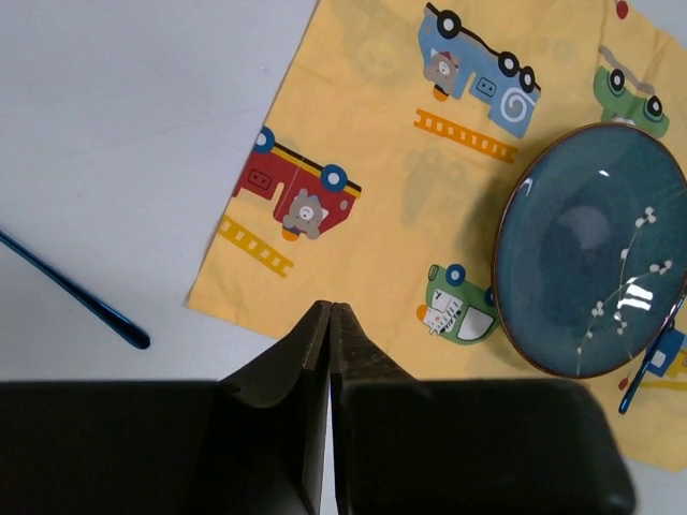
[request] In which lateral direction, left or right, does the dark teal plate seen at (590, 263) sit relative to the gripper?
[reply] right
[request] Would you say the blue spoon seen at (122, 326) is less than 10 cm from the gripper's fingertips?
[reply] no
[request] How far is the dark teal plate in front of your fingers, counting only the gripper's forward direction? Report lengths in cm. Number only.
[reply] 15.1
